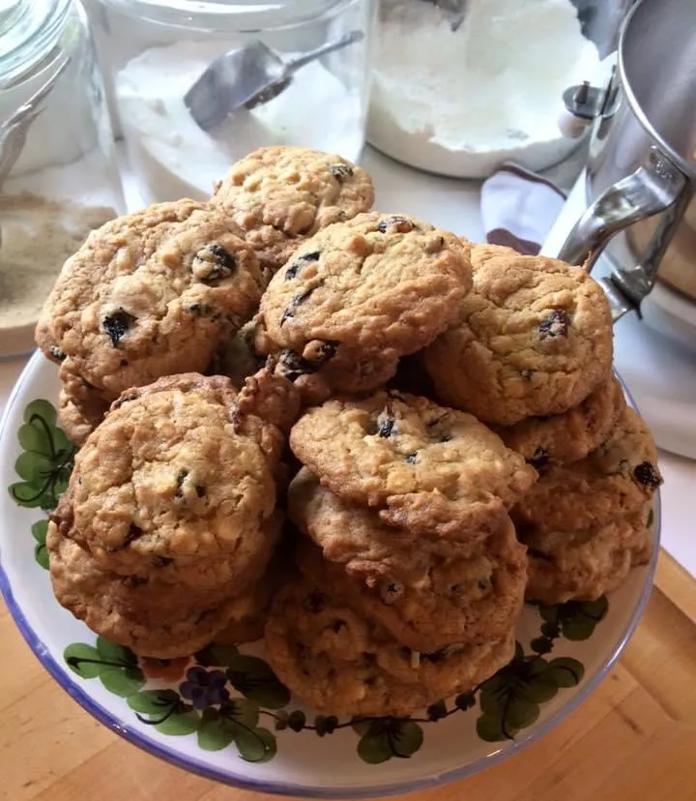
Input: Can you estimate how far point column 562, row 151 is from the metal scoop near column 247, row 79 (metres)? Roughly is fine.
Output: 0.24
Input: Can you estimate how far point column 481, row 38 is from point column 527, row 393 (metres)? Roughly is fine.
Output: 0.43
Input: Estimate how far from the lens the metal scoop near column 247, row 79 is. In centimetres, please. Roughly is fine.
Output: 83
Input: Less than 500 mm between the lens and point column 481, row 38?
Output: no
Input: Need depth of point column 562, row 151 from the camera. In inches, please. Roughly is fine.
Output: 36
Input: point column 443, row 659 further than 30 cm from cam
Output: yes
